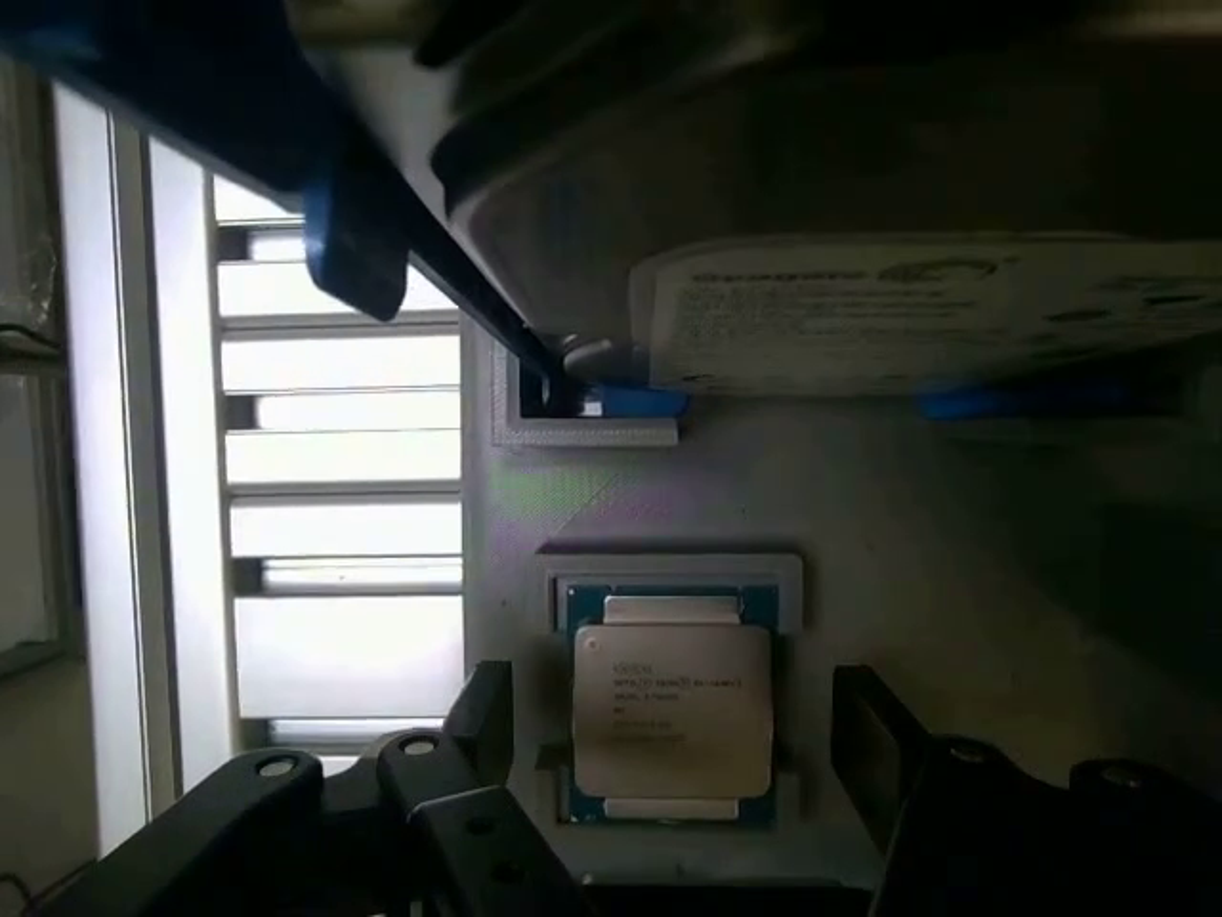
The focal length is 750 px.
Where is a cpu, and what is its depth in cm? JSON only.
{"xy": [671, 711], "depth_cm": 15.8}
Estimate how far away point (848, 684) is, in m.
0.136
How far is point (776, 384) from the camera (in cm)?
13.9
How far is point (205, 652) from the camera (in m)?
0.183
